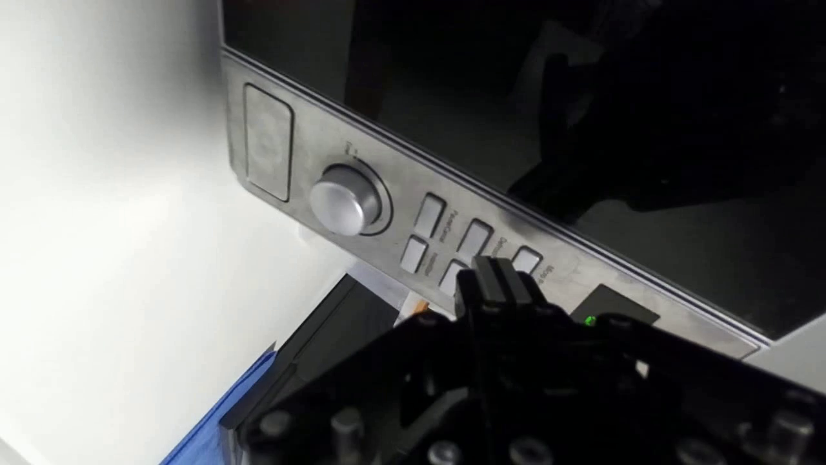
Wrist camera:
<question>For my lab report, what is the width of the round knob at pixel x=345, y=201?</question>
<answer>Around 1.2 inches, I'd say.</answer>
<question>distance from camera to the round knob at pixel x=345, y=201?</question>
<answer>It's 8.0 inches away.</answer>
